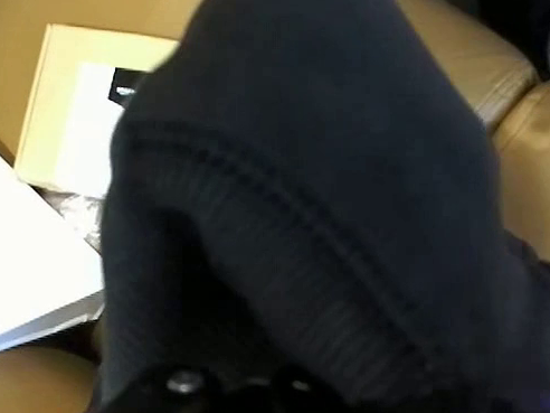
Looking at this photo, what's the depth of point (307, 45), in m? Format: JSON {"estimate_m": 0.137}
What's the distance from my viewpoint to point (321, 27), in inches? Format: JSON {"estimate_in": 5.4}
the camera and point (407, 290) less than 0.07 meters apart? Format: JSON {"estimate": false}
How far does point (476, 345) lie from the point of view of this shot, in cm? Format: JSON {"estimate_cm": 12.6}
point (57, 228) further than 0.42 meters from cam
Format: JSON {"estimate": true}
